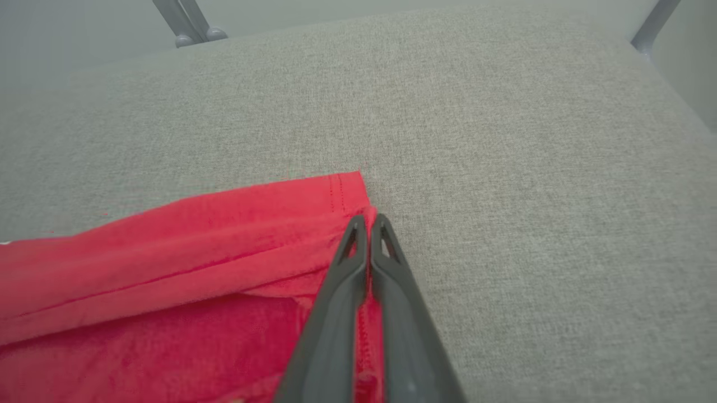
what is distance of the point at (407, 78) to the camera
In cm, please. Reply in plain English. Somewhere near 21.0 cm.
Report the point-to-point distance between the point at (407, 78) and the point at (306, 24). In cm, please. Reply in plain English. Around 43.8 cm.
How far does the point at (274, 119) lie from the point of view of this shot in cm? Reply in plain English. The depth is 19.9 cm.
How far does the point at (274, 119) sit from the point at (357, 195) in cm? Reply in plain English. That's roughly 9.7 cm.
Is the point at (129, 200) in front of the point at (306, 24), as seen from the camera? Yes
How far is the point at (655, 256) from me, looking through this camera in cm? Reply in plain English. It's 13.2 cm away.
